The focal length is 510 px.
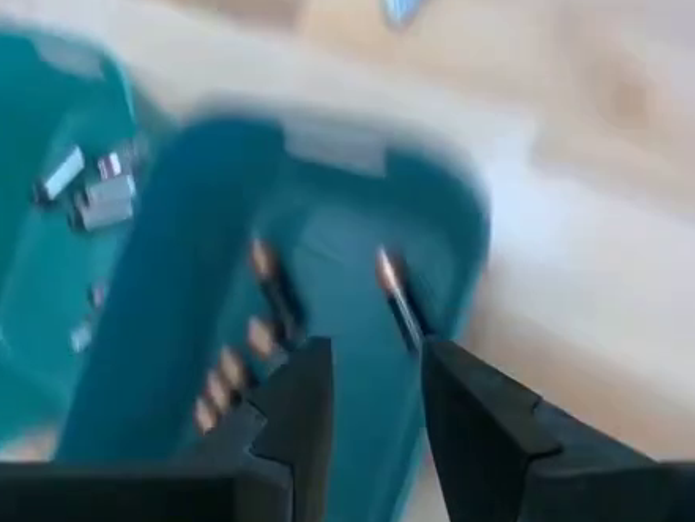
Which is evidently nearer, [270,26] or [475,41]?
[475,41]

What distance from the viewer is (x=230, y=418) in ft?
0.229

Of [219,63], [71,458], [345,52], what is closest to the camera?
[71,458]

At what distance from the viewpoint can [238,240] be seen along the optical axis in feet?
0.850

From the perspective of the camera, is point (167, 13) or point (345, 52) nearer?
point (345, 52)

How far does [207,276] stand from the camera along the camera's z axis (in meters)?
0.246

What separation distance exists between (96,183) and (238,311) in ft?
0.442

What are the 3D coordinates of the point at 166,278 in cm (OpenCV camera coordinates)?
(-8.0, 0.8, 22.3)

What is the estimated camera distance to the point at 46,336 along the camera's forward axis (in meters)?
0.322

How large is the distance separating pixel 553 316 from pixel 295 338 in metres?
0.123

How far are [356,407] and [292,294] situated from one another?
6.6 cm

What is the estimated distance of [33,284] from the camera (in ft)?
1.081

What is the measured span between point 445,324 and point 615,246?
8.1 cm

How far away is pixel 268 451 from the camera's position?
6.1cm

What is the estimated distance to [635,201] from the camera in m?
0.231

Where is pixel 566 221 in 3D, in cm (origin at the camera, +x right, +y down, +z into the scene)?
(9.9, -1.8, 23.9)

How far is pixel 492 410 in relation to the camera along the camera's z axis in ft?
0.236

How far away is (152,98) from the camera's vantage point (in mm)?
331

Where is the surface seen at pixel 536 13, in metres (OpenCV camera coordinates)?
(0.093, -0.121, 0.259)

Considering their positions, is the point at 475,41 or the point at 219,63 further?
the point at 219,63

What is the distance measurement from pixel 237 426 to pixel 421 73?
0.244 meters

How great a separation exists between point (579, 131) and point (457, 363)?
0.193m

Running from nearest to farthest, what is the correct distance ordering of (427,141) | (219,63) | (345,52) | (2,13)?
(427,141) → (345,52) → (219,63) → (2,13)
